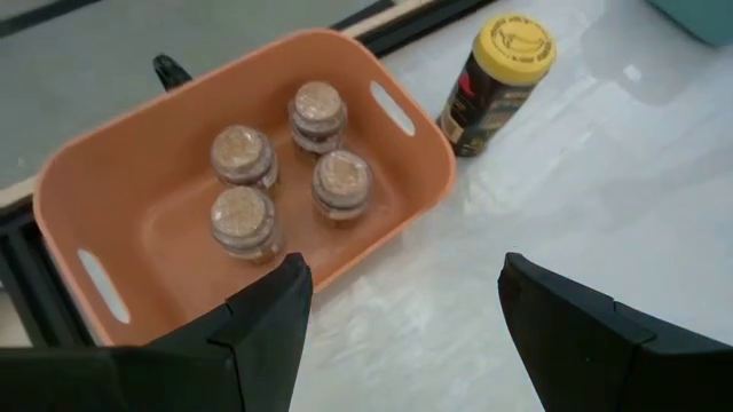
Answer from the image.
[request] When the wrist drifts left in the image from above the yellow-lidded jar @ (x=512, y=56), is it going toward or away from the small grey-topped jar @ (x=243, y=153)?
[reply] toward
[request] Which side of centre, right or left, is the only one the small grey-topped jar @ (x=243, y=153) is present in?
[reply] left
